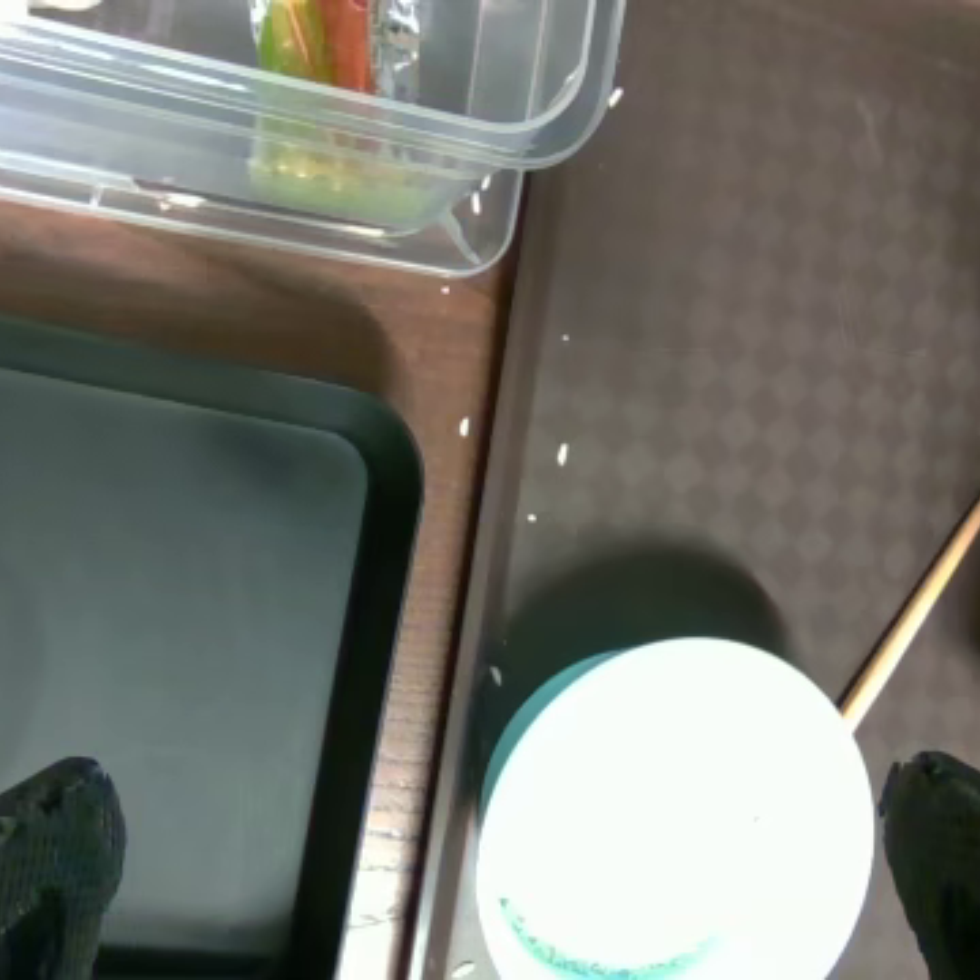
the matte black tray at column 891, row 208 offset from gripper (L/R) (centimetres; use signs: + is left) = -14.2
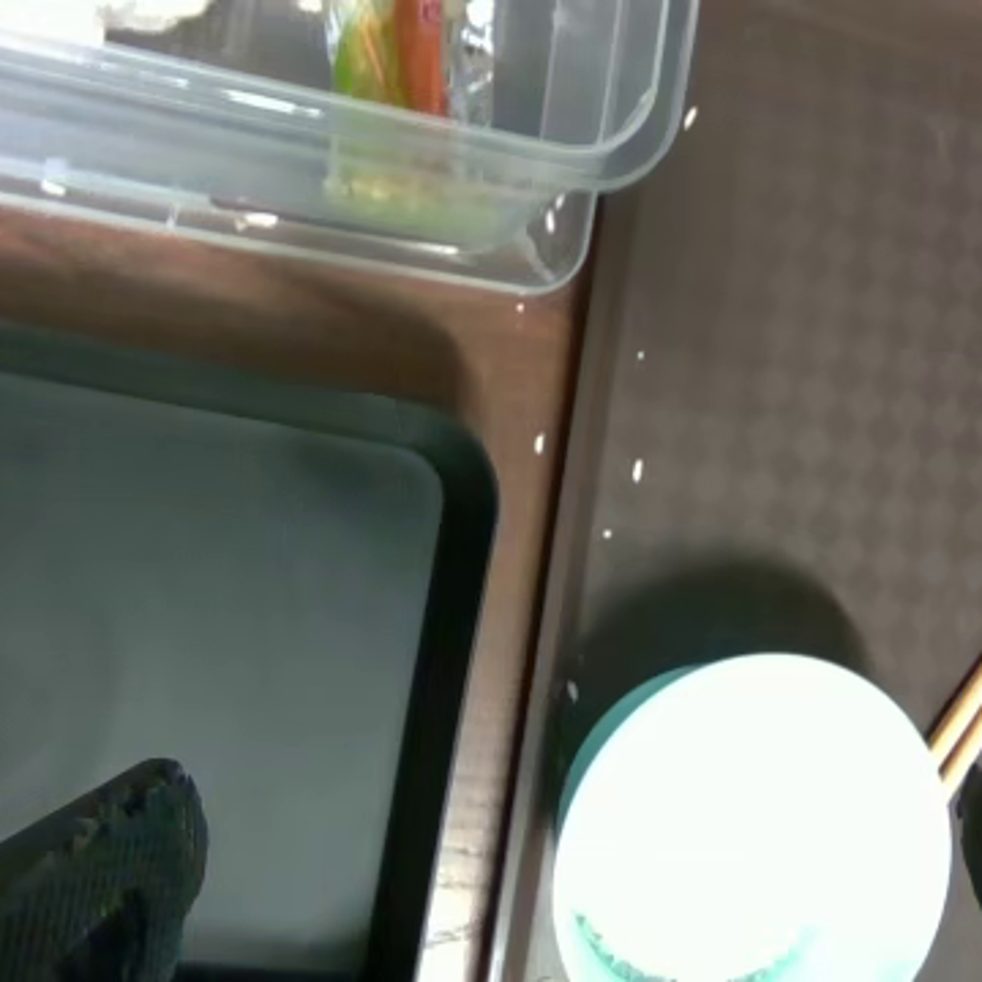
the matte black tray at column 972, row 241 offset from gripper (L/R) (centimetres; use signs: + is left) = -14.3
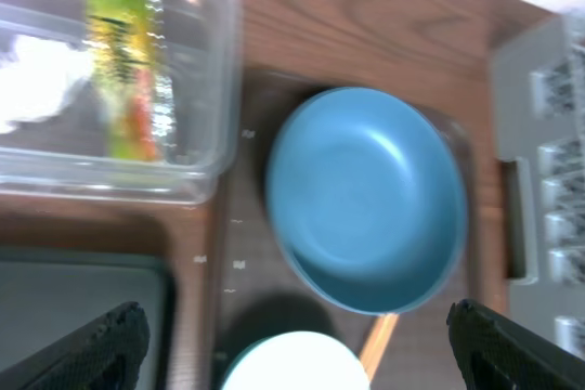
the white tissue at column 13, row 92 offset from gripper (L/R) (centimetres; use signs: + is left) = +18.7
